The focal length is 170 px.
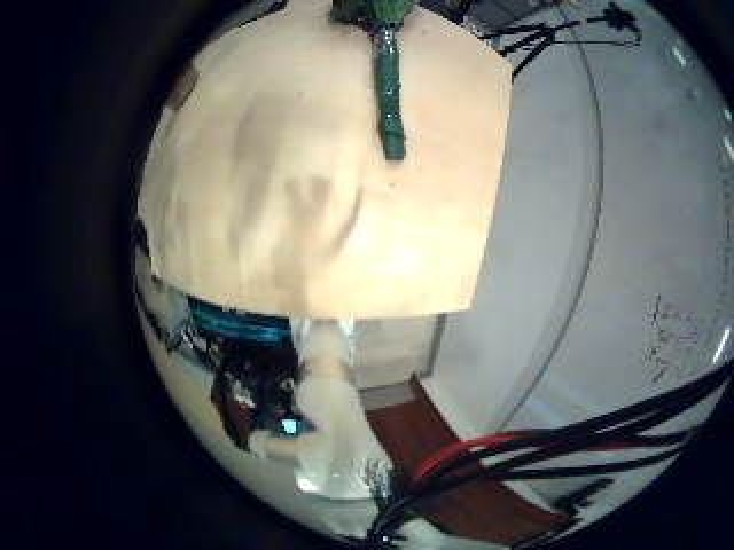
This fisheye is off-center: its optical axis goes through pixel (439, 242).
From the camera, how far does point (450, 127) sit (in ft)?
1.050

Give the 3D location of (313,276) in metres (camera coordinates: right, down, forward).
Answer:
(-0.218, 0.058, 0.248)

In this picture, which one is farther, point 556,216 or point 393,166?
point 556,216

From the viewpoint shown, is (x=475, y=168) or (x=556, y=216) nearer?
(x=475, y=168)

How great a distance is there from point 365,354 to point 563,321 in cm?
134.9

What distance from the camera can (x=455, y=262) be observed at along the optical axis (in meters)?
0.396

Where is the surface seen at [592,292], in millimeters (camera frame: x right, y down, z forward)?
(610, 201, 529)

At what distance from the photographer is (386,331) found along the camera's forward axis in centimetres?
118.9

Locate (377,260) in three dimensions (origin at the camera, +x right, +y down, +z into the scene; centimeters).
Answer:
(-11.7, 3.3, 30.2)

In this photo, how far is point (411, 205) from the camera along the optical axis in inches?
12.44

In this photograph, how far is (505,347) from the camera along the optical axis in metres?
0.835

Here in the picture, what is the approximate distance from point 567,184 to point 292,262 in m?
0.952

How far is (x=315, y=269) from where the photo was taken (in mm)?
249

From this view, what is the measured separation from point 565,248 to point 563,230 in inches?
3.19

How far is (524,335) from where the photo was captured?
0.759 m

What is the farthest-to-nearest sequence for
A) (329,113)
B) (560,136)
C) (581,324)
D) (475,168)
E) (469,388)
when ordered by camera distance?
(469,388)
(560,136)
(581,324)
(475,168)
(329,113)

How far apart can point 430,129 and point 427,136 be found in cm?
1.7

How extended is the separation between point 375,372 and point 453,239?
1531mm

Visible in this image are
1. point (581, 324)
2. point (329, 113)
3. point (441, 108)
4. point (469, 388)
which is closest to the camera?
point (329, 113)

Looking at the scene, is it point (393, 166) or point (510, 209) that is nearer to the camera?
point (393, 166)

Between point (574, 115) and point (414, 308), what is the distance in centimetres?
108.8

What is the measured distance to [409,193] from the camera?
309 mm

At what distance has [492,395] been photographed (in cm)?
83.3
